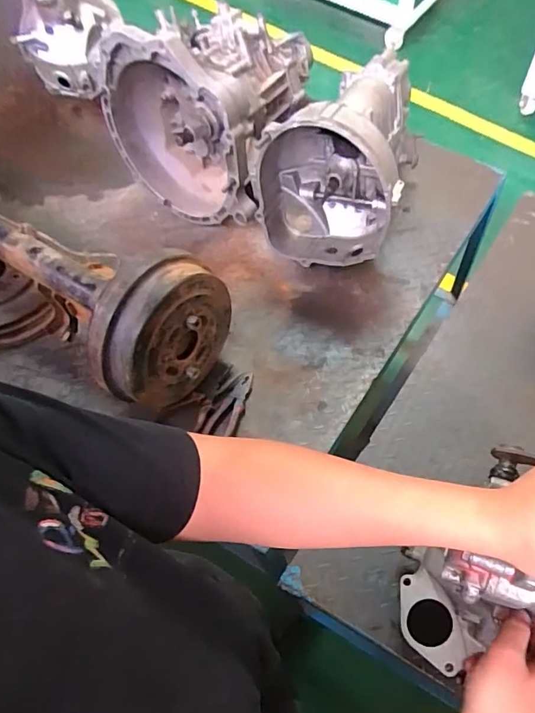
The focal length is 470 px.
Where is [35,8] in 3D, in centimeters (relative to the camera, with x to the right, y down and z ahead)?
(-52.6, -79.5, 143.9)

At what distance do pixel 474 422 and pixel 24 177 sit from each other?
125.4cm

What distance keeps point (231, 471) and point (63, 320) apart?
0.795m

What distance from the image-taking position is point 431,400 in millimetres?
920

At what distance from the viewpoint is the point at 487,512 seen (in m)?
0.300

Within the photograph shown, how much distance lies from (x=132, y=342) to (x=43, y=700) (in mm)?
578

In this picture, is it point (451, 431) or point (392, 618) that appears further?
point (451, 431)

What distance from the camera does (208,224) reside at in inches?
47.67

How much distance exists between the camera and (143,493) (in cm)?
33.4

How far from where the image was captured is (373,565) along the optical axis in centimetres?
71.1

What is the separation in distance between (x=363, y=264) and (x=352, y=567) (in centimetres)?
67.1

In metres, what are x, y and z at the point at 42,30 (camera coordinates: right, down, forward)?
(-0.519, -0.757, 1.452)

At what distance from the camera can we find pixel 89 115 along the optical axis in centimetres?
151.9

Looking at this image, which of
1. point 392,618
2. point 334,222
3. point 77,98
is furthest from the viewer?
point 77,98

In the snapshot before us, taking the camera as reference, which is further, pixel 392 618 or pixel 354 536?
pixel 392 618

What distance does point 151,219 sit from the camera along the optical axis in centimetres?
126.0

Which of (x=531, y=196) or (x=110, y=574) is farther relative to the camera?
(x=531, y=196)

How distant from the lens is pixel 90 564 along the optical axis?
0.925ft

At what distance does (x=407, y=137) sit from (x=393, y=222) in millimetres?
212

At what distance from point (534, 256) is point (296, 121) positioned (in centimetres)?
61.6

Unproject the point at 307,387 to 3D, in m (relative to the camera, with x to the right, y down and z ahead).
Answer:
(0.090, 0.075, 0.945)

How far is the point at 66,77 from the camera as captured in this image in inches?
58.22

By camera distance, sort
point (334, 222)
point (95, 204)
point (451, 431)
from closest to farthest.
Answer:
point (451, 431), point (334, 222), point (95, 204)
